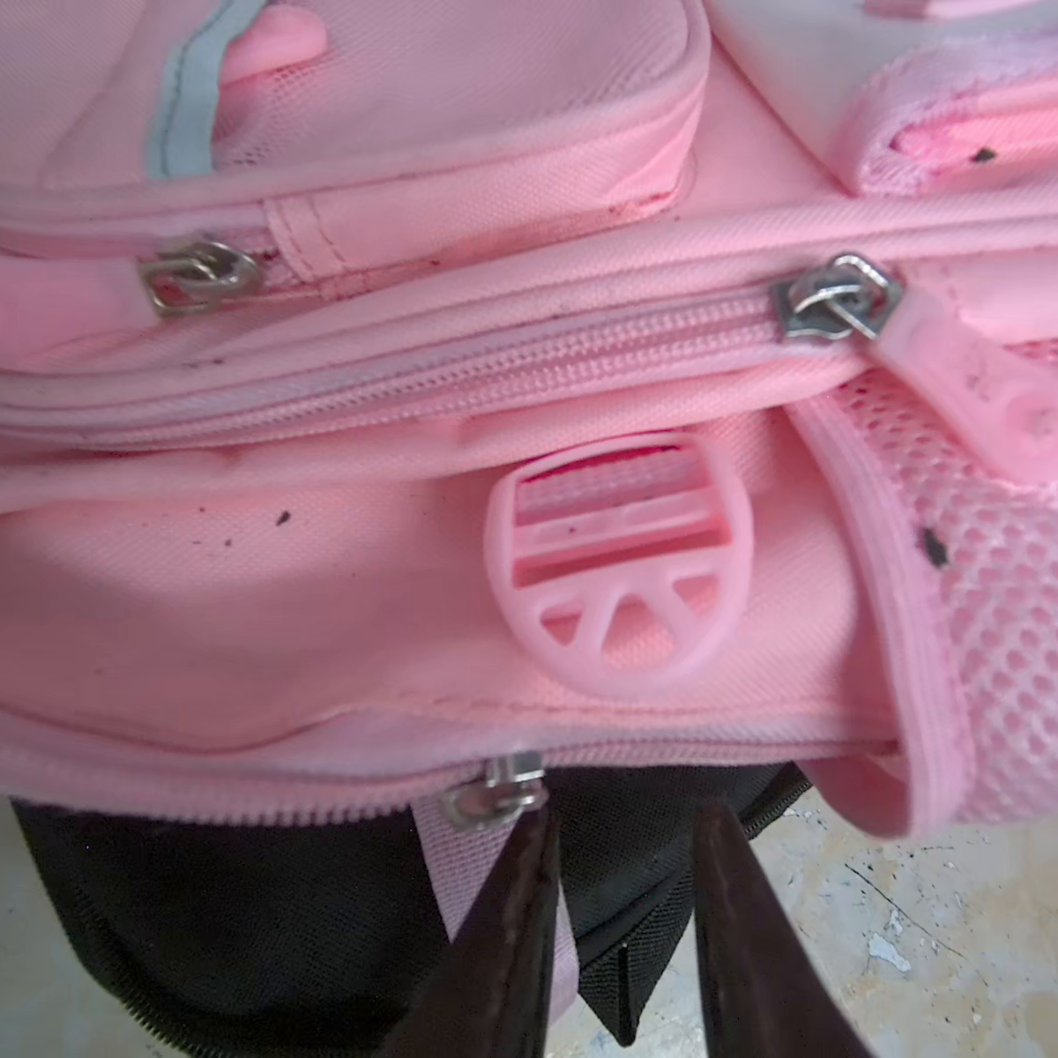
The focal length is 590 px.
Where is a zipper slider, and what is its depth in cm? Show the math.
Pixel: (196, 277)
Edge pixels: (148, 295), (251, 257)
Span in the image = sqrt((251 - 148)^2 + (295 - 257)^2) = 110 px
Physical span: about 1.7 cm
Distance from the camera = focal length * physical span / span in the image = 590 * 1.7 / 110 = 9.1 cm
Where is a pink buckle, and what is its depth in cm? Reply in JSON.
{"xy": [649, 490], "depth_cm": 8.5}
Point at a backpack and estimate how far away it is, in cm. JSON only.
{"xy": [420, 402], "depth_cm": 8.9}
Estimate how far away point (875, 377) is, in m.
0.08
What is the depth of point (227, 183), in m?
0.09
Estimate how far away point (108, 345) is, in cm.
9.1
